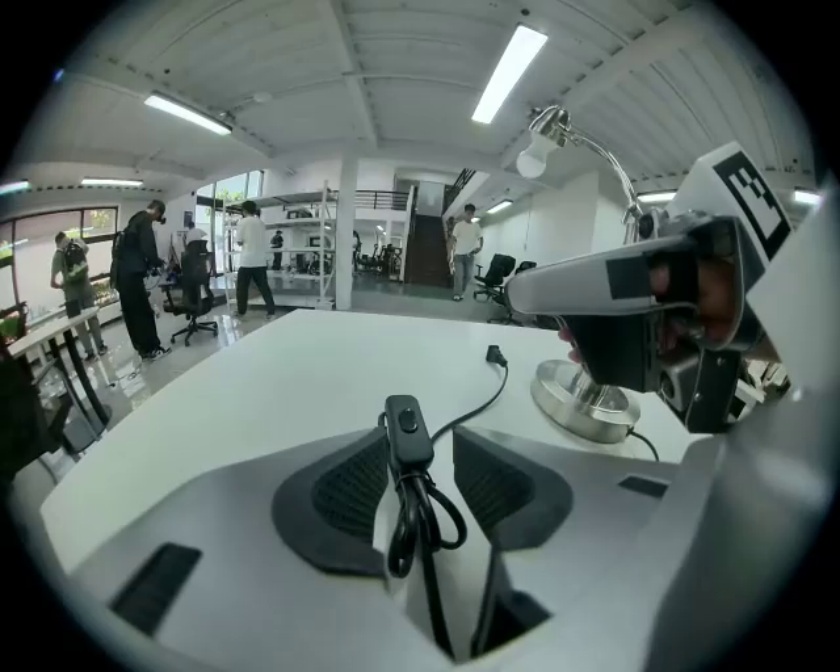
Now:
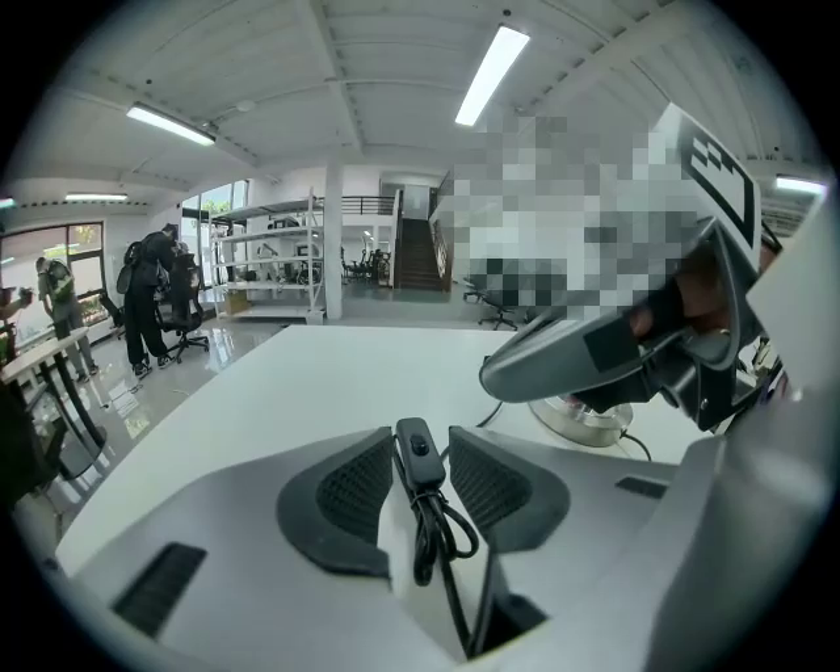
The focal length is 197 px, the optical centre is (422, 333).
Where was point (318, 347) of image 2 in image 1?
[324, 331]
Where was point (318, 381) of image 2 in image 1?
[321, 362]
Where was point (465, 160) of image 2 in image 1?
[480, 158]
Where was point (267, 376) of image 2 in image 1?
[270, 355]
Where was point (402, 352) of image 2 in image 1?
[407, 340]
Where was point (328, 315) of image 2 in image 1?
[337, 306]
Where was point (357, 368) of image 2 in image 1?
[361, 352]
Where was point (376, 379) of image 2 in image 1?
[379, 364]
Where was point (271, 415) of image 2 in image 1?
[270, 391]
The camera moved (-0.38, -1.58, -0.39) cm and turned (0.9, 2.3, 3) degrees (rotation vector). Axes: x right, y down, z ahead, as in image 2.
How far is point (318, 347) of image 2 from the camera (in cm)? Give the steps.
Same point in image 1: (324, 331)
Lens distortion: small
Corrected for the turn = (324, 331) rotated by (-0.9, -2.3, -3) degrees = (314, 340)
Disparity in y = 340 - 347 = -7 px, too small to triangulate
Depth ≈ 36.9 cm
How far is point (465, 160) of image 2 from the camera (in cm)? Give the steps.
Same point in image 1: (480, 158)
Lens distortion: too large to triangulate
Depth ≈ 257.4 cm
